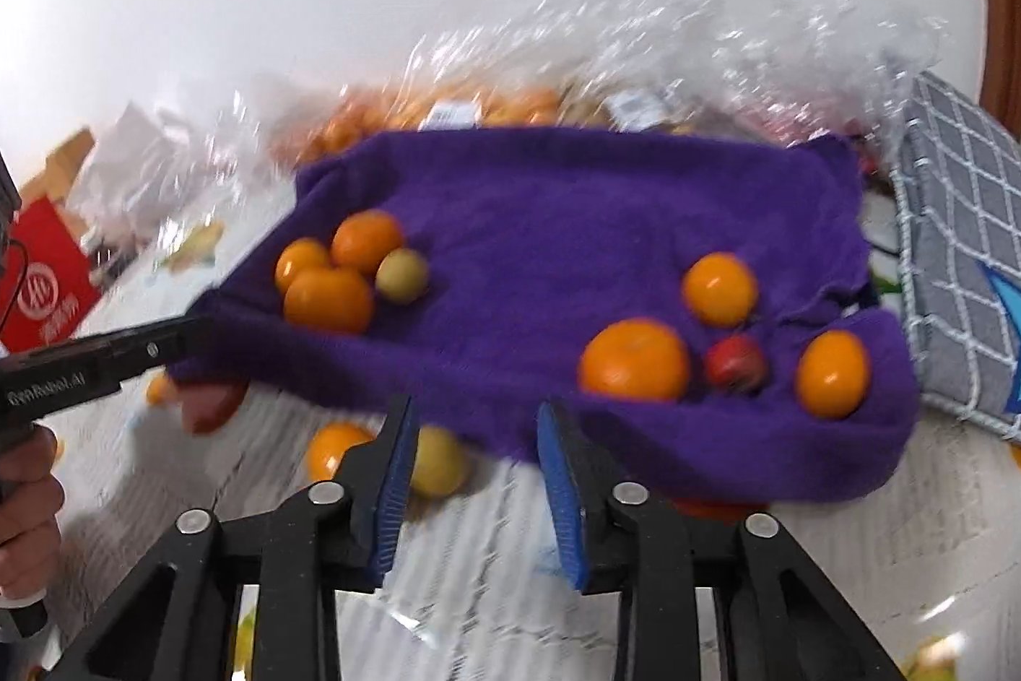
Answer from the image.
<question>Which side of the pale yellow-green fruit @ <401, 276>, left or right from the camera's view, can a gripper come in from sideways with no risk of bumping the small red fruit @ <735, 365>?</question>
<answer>left</answer>
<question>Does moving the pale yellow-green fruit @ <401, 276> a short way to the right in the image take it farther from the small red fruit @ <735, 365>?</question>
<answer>no</answer>
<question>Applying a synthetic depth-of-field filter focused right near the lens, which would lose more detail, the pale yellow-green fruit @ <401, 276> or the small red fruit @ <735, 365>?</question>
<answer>the pale yellow-green fruit</answer>
